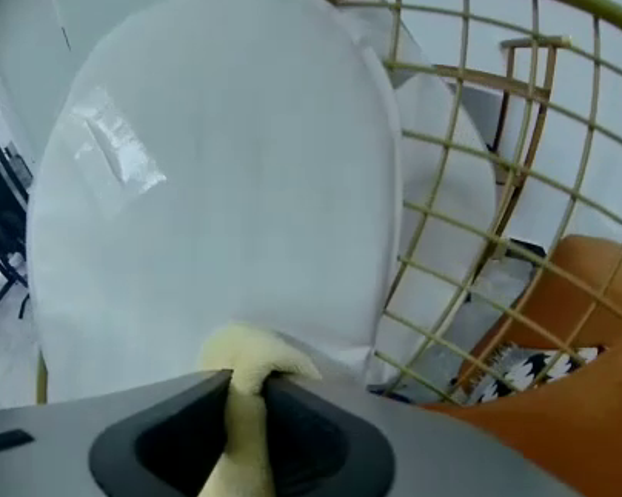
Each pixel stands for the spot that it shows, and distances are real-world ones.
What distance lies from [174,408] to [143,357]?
0.121 metres

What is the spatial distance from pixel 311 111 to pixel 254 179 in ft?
0.176

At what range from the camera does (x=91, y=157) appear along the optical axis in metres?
0.126

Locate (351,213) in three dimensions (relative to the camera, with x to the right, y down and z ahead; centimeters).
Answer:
(2.6, -2.2, 14.6)

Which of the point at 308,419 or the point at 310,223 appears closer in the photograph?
the point at 308,419

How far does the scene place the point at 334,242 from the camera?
0.149 metres

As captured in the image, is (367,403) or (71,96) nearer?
(367,403)

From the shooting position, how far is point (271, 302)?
0.486 feet

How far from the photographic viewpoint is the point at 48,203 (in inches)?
4.73

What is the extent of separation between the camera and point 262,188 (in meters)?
0.140

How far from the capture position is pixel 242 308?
146 millimetres

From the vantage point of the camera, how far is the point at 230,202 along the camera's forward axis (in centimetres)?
14.1

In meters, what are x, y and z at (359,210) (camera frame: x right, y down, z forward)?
(0.030, -0.024, 0.146)

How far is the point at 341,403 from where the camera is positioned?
7.5cm

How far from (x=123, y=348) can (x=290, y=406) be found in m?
0.154

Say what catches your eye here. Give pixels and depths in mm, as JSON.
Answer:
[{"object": "cloth", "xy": [234, 453], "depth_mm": 86}, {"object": "white cushion", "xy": [222, 176], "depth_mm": 137}]

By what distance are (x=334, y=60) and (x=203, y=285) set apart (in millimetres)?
165
